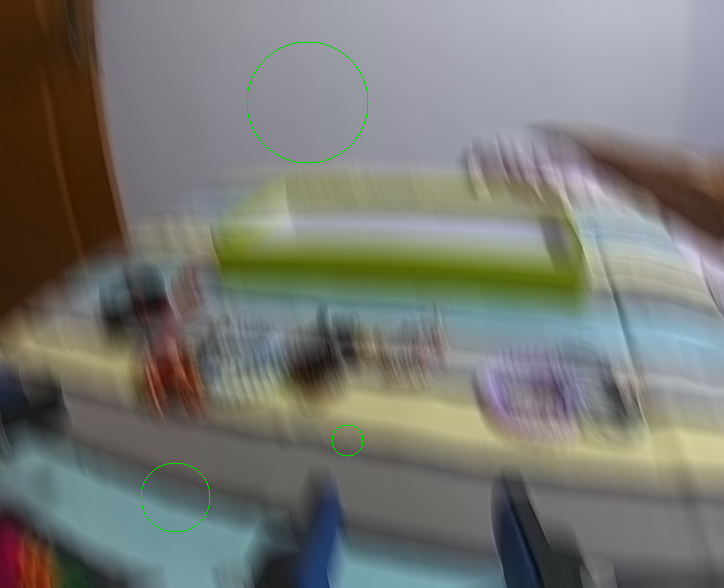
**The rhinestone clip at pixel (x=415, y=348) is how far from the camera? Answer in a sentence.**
The rhinestone clip at pixel (x=415, y=348) is at a depth of 266 mm.

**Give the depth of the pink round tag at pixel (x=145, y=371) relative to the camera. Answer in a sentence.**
The distance from the camera to the pink round tag at pixel (x=145, y=371) is 254 mm.

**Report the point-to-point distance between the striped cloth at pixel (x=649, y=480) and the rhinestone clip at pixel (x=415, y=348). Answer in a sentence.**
The straight-line distance between the striped cloth at pixel (x=649, y=480) and the rhinestone clip at pixel (x=415, y=348) is 145 mm.

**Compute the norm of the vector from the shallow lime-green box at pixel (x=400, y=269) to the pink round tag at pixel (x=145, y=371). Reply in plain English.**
Straight-line distance, the shallow lime-green box at pixel (x=400, y=269) to the pink round tag at pixel (x=145, y=371): 180 mm.

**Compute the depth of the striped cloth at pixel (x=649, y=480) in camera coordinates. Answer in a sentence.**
The picture puts the striped cloth at pixel (x=649, y=480) at a depth of 164 mm.

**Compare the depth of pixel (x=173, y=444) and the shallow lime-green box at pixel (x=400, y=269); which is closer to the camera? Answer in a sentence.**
Comparing pixel (x=173, y=444) and the shallow lime-green box at pixel (x=400, y=269), the smaller distance from the camera belongs to pixel (x=173, y=444).

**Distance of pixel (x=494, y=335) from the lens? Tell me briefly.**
The distance from the camera to pixel (x=494, y=335) is 276 mm.

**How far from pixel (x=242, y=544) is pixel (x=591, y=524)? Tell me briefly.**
The distance of pixel (x=591, y=524) from pixel (x=242, y=544) is about 136 mm.

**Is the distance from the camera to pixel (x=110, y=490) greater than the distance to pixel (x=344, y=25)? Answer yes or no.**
no

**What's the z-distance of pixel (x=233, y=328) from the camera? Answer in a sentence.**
The estimated depth of pixel (x=233, y=328) from the camera is 308 mm.

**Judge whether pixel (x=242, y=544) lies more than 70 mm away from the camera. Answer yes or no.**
yes

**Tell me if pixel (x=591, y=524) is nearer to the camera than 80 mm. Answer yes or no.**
no

